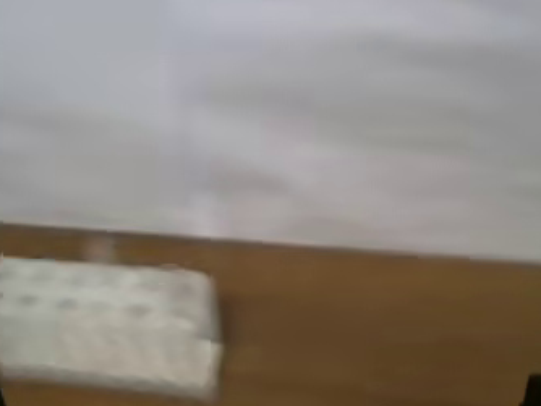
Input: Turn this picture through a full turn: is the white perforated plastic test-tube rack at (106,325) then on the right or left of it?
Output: left
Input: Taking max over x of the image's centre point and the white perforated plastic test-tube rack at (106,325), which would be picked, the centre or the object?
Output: the centre
